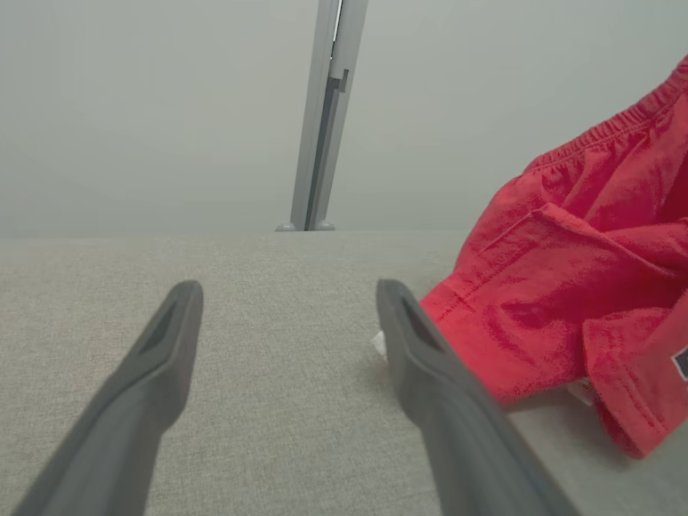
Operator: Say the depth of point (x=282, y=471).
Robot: Estimated at 21 centimetres.
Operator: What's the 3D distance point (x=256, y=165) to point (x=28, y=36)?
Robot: Straight line: 35 centimetres.
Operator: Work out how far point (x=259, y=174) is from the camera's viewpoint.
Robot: Maybe 71 centimetres.
